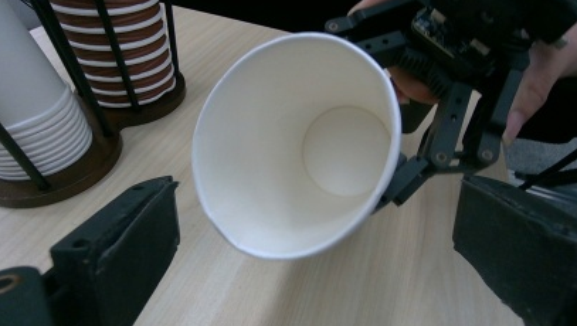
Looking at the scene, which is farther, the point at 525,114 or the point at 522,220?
the point at 525,114

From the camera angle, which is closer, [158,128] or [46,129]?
[46,129]

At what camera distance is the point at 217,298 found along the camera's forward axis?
19.1 cm

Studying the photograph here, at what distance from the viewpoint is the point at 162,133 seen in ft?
0.956

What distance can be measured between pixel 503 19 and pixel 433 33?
0.111 feet

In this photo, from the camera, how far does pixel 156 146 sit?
0.279 m

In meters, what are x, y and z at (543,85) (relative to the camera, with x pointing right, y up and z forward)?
(0.135, 0.041, 0.160)

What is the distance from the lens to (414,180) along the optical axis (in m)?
0.146

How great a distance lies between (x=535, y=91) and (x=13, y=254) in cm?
32.6

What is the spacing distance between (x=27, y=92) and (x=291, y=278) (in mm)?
209

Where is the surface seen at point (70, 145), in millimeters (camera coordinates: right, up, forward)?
(-166, 13, 235)

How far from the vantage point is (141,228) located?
0.236 ft

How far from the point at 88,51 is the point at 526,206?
302mm

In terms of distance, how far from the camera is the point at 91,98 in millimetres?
240

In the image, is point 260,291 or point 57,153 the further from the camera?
point 57,153

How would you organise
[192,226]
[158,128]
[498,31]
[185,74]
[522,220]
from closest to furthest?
[522,220], [498,31], [192,226], [158,128], [185,74]

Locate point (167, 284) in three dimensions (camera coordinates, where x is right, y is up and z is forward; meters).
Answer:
(-0.076, -0.077, 0.195)

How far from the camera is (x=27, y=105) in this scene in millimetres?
201

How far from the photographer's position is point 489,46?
5.87 inches

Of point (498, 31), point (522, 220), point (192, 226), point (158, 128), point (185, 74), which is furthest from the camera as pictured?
point (185, 74)

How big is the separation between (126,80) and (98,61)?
0.081 ft

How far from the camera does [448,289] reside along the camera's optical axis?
8.07 inches

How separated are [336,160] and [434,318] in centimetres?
12.4
